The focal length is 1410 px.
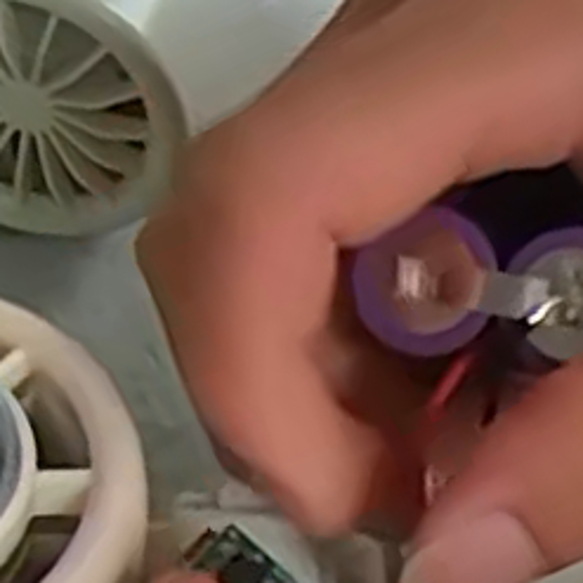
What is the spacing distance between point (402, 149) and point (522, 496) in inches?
1.58

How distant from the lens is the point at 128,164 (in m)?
0.235

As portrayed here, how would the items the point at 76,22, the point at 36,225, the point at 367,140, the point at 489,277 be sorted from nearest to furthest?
the point at 367,140 < the point at 489,277 < the point at 76,22 < the point at 36,225

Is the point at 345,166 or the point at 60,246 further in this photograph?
the point at 60,246

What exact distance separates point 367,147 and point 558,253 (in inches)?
1.29

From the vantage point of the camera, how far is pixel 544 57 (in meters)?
0.146

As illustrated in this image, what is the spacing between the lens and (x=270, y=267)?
14.2 cm

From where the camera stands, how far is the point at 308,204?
0.141 metres

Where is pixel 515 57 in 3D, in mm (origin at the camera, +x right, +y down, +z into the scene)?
(23, -24, 145)

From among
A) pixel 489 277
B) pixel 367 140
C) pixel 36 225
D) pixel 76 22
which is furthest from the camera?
pixel 36 225

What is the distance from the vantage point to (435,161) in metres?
0.145

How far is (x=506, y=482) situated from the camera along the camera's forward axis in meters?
0.152

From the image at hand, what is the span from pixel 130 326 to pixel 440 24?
10.8 centimetres

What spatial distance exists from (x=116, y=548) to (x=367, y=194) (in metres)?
0.045

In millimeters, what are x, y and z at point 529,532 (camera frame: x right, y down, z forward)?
(26, 26, 153)

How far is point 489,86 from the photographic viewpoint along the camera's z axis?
0.144 m

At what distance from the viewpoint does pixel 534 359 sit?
0.163 metres

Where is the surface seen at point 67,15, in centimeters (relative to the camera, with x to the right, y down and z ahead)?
(-3.4, -4.2, 21.8)

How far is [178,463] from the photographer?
0.220m

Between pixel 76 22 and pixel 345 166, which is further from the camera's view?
pixel 76 22

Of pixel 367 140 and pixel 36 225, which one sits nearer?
pixel 367 140
